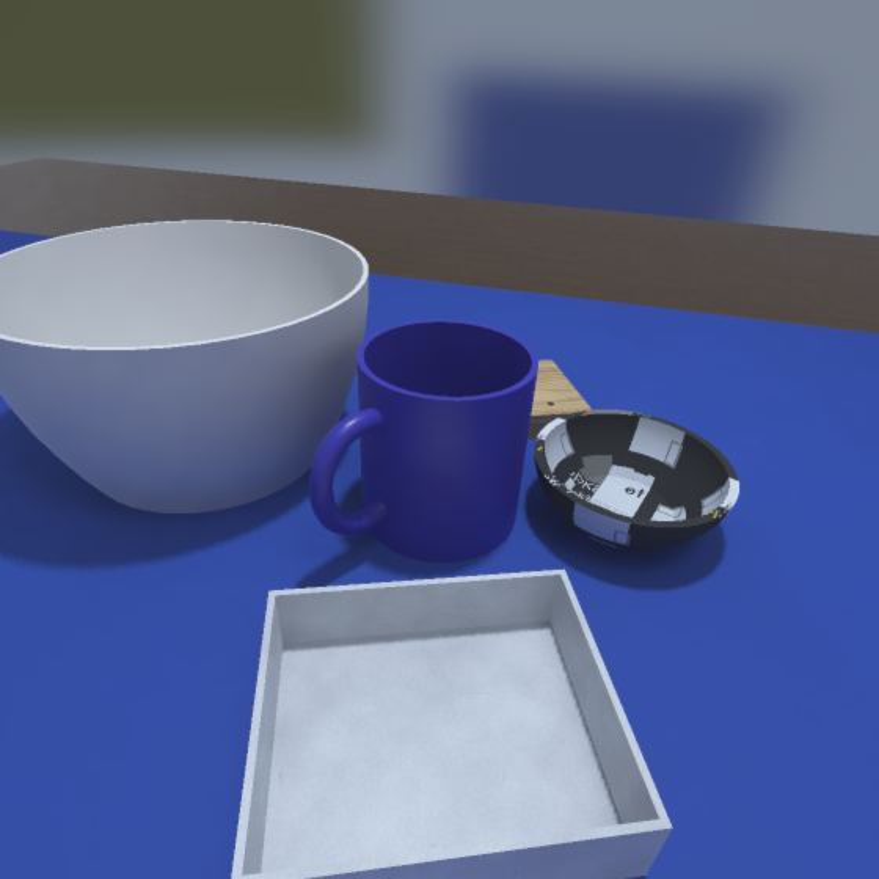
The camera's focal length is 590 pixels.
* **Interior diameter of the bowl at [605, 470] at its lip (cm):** 9.2
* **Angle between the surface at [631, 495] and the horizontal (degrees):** 0
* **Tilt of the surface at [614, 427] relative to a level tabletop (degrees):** 71
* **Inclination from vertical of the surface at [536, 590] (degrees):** 0
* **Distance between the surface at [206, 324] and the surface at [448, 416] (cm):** 24.3
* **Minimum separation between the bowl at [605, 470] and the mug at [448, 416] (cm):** 0.6
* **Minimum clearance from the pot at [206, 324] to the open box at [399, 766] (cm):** 7.6
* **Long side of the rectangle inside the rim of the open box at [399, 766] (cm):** 11.2
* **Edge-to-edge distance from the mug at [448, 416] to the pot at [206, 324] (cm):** 1.2
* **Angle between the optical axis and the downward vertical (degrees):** 56
